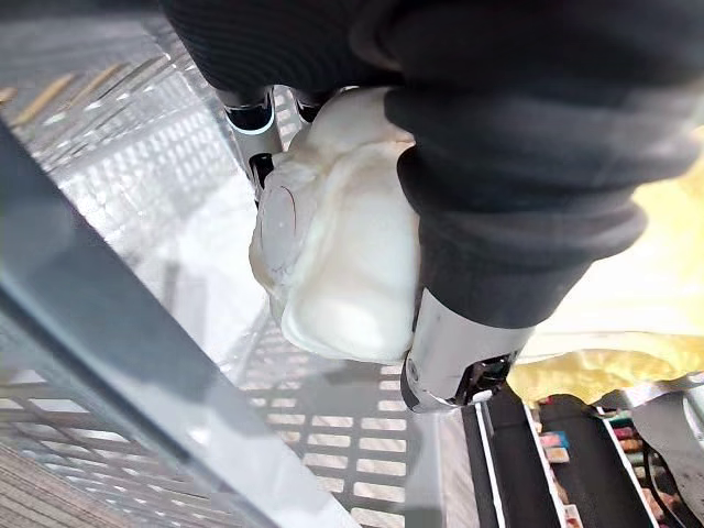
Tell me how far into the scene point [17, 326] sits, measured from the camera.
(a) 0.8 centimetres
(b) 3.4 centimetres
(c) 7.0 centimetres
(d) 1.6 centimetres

c

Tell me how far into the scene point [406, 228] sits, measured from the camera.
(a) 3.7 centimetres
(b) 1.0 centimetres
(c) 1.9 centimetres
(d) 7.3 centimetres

d

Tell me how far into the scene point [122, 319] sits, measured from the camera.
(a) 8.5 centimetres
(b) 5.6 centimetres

a

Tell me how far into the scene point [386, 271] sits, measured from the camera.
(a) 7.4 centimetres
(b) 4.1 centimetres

a

